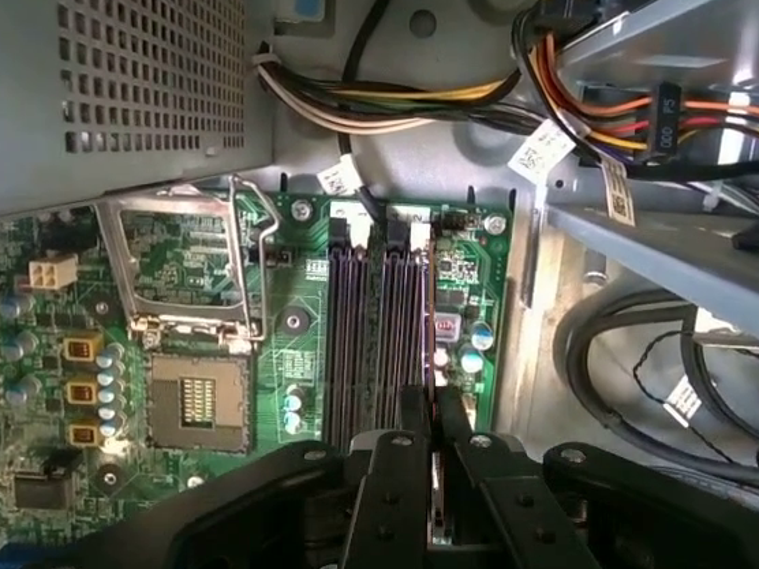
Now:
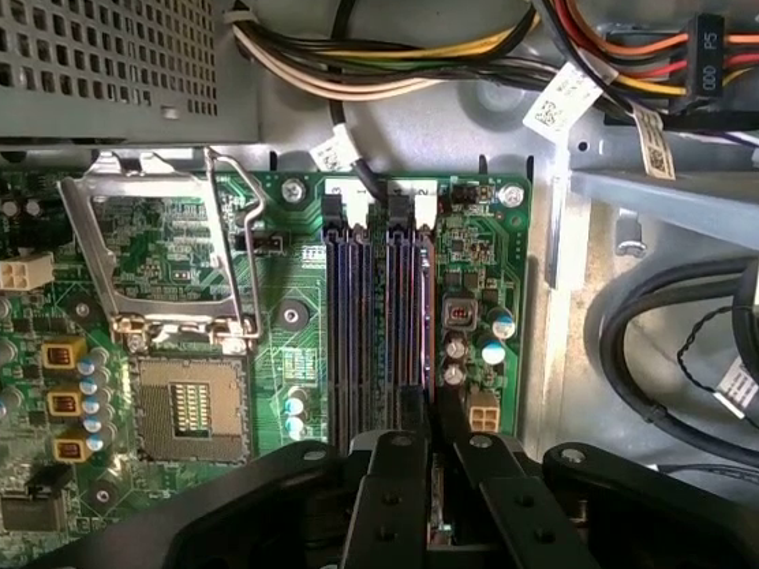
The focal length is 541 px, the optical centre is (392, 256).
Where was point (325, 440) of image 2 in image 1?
[319, 435]
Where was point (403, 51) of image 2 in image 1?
[406, 92]
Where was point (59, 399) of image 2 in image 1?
[77, 388]
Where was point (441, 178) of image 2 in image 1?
[434, 205]
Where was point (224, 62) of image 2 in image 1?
[249, 98]
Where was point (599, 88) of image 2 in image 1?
[574, 142]
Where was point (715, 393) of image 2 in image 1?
[665, 404]
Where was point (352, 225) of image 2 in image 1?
[355, 245]
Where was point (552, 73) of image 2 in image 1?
[535, 120]
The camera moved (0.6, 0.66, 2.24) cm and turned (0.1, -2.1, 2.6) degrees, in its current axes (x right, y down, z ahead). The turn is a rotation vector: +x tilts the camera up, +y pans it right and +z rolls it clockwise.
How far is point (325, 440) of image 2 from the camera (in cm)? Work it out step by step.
Same point in image 1: (319, 435)
Lens distortion: small
Corrected for the turn = (319, 435) rotated by (-0.1, 2.1, -2.6) degrees = (347, 438)
Disparity in x = 347 - 325 = 22 px
Pixels from centre = 347 - 392 = -45 px
Depth = (focal length * move right - pixels from centre * move ahead) / disparity = (541 * 0.6 - (-45) * 2.24) / 22 = (324.6 - (-100.8)) / 22 = 425.4 / 22 = 19.3 cm
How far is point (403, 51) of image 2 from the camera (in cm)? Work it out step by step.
Same point in image 1: (406, 92)
Lens distortion: small
Corrected for the turn = (406, 92) rotated by (-0.1, 2.1, -2.6) degrees = (418, 92)
Disparity in y = 92 - 51 = 41 px
Pixels from centre = 92 - 256 = -164 px
Depth = (focal length * move down - pixels from centre * move ahead) / disparity = (541 * 0.66 - (-164) * 2.24) / 41 = (357.06 - (-367.36)) / 41 = 724.42 / 41 = 17.7 cm
